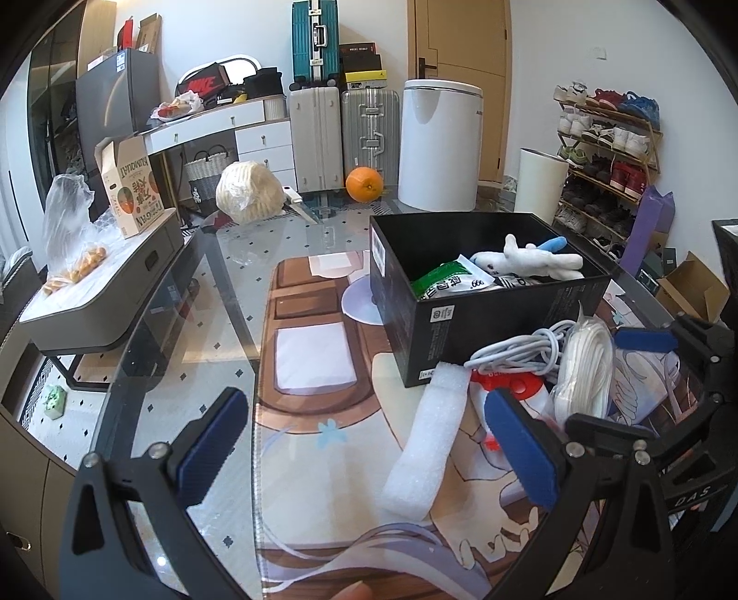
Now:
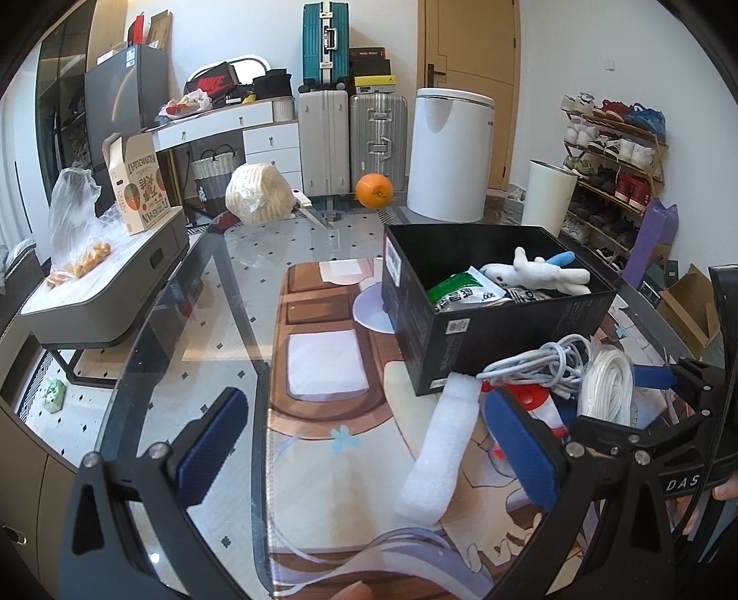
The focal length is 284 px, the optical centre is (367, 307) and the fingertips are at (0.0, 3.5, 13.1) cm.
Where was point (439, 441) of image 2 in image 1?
[425, 433]
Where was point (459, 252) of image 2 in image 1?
[445, 240]
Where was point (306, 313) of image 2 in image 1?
[294, 307]
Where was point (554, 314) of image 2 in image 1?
[545, 300]
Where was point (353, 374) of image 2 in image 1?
[341, 367]
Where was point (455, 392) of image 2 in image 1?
[442, 382]
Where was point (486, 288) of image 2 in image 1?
[475, 275]
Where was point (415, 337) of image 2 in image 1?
[401, 327]
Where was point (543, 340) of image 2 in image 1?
[534, 327]
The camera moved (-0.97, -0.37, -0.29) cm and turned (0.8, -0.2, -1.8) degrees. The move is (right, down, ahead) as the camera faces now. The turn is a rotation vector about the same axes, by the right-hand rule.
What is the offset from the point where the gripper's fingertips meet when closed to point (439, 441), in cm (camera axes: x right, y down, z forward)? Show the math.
Match in image 1: (425, 433)
Lens distortion: too large to triangulate
Depth ≈ 12.9 cm
Right of the camera ≈ 3.7 cm
Down from the camera ≈ 6.8 cm
From the fingertips = (right, down, depth) − fingertips = (3.7, 6.8, 12.9) − (0.0, 3.5, 13.1) = (3.7, 3.3, -0.2) cm
Between the fingers? no
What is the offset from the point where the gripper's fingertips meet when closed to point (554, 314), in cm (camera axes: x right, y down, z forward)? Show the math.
Match in image 1: (545, 300)
Lens distortion: too large to triangulate
Depth ≈ 16.3 cm
Right of the camera ≈ 12.8 cm
Down from the camera ≈ 0.5 cm
From the fingertips = (right, down, depth) − fingertips = (12.8, 0.5, 16.3) − (0.0, 3.5, 13.1) = (12.8, -3.0, 3.2) cm
Between the fingers? no
